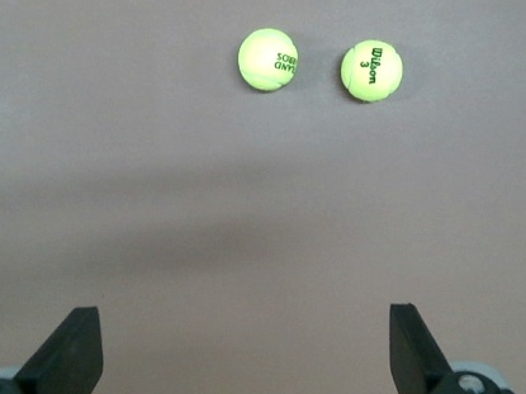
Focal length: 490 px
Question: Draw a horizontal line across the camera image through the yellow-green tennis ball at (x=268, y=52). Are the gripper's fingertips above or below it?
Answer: The gripper's fingertips appear below the yellow-green tennis ball at (x=268, y=52) in the camera image.

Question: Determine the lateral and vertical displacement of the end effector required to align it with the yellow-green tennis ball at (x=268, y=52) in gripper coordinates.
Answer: The gripper should go 0.3 centimeters right and 10.7 centimeters up.

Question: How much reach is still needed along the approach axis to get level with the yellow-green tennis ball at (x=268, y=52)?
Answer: 38.6 centimeters or so.

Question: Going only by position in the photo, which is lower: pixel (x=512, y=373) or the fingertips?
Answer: In the photo, pixel (x=512, y=373) appears lower than the fingertips.

